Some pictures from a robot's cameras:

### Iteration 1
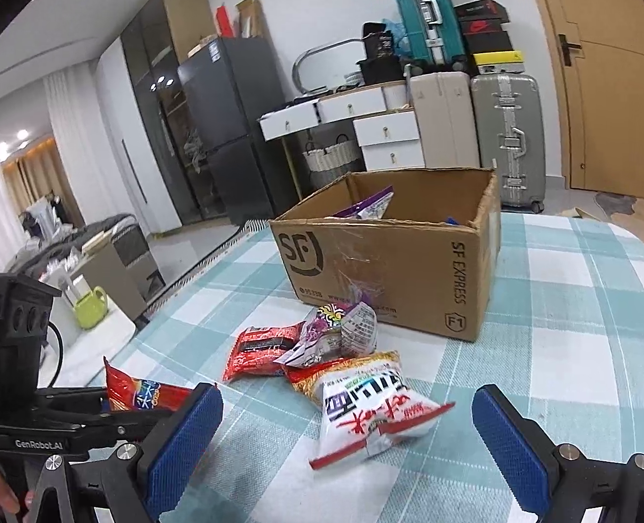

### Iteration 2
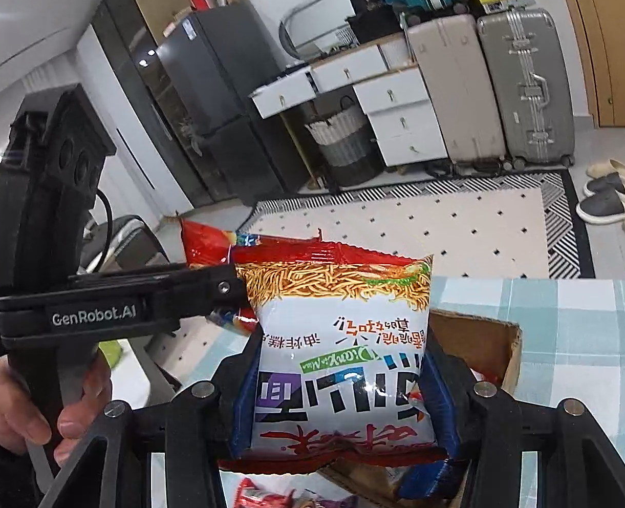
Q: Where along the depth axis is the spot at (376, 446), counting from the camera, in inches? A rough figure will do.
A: 3 inches.
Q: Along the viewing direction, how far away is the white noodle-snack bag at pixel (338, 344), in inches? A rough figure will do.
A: 3 inches.
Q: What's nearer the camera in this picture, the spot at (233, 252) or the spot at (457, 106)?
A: The spot at (233, 252).
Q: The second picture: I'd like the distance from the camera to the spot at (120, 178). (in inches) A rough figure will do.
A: 118 inches.
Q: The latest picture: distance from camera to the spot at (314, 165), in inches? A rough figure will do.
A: 80 inches.
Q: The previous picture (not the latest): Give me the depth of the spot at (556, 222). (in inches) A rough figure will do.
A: 14 inches.
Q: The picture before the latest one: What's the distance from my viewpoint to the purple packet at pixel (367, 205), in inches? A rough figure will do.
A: 11 inches.
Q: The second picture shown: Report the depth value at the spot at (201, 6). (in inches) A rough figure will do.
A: 63 inches.
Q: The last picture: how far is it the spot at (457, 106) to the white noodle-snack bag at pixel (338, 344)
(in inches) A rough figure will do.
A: 57 inches.
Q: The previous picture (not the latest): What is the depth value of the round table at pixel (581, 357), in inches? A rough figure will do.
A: 6 inches.
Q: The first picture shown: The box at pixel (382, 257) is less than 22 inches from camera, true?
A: Yes.
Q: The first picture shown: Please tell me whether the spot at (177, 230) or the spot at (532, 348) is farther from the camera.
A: The spot at (177, 230).
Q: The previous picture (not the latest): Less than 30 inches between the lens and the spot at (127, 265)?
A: No.
